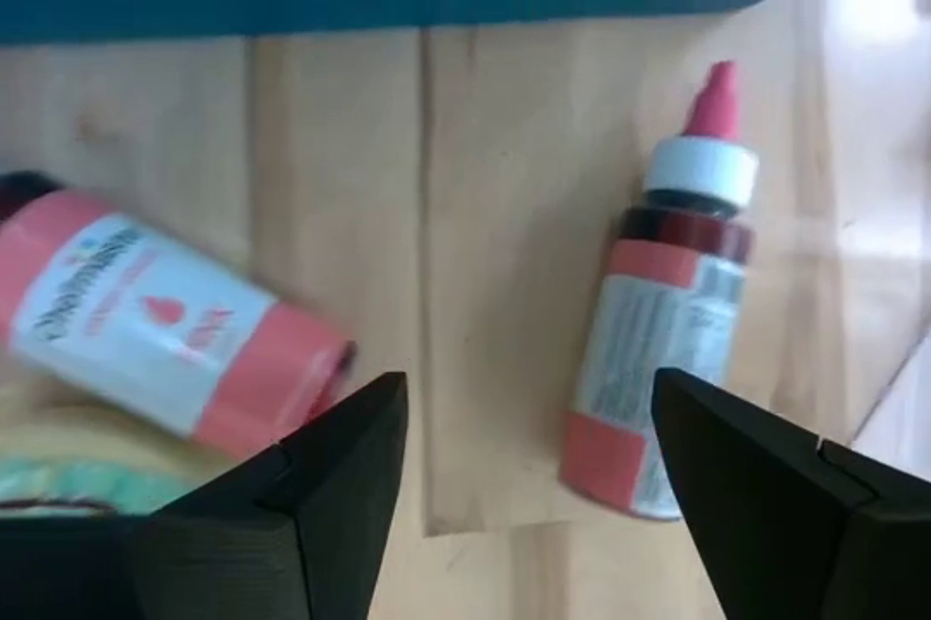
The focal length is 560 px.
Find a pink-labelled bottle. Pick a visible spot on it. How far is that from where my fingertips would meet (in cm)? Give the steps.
Where the fingertips would meet: at (546, 403), depth ≈ 10.9 cm
Pink-labelled bottle: at (73, 285), depth ≈ 10.2 cm
Ahead = object depth - fingertip depth = 10.2 - 10.9 = -0.7 cm
Right of the fingertips ≈ -8.7 cm
Down from the fingertips ≈ -2.3 cm
Total distance = √(ahead² + right² + down²) = √((-0.7)² + (-8.7)² + (-2.3)²) = 9.0 cm
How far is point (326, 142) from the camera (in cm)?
14.3
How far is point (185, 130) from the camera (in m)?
0.135
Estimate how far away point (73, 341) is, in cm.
10.3
